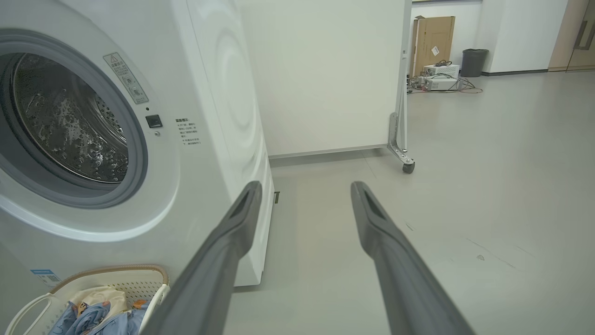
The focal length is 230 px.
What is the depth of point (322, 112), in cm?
100.1
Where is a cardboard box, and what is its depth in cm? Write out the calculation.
Position in the image: (434, 42)
Edges: (415, 45), (451, 46)
Size in pixels = sqrt((451 - 415)**2 + (46 - 45)**2) = 36 px
Actual size ~ 40.4 cm
Distance = focal length * actual size / size in pixels = 230 * 40.4 / 36 = 258.1 cm
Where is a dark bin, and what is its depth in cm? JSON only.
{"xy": [474, 62], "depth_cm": 243.4}
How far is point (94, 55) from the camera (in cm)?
31.1
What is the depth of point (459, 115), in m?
1.537
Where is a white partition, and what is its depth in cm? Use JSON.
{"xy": [325, 70], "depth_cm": 91.1}
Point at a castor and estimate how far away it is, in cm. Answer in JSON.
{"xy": [407, 166], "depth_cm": 98.0}
